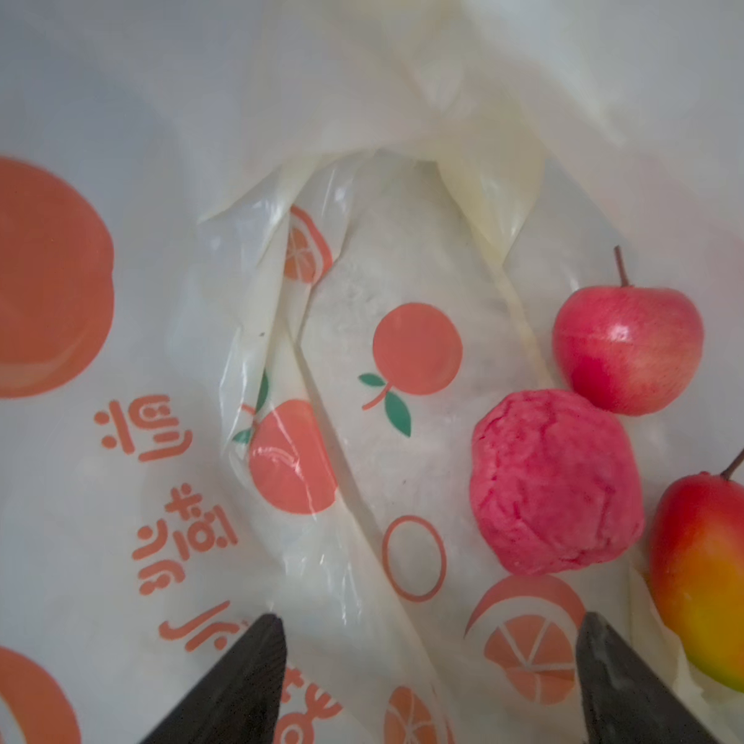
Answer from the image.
### Judging by the camera view, is the red-yellow oval fruit @ (721, 579) within 0.2 m of the gripper's fingertips, straight-line?
yep

### If the robot picked up the red round fruit @ (628, 350), which way would it have to carry it in the image to reach the red-yellow oval fruit @ (721, 579), down or up?
down

### which direction does the red-yellow oval fruit @ (721, 579) need to be dragged to reach the pink wrinkly fruit @ (554, 483), right or left?
left

### If the gripper stays perfectly still, does the red round fruit @ (628, 350) have to move to the right to line up with it?
nope

### With respect to the picture, does the pink wrinkly fruit @ (554, 483) head down or up to reach the red round fruit @ (628, 350)?
up

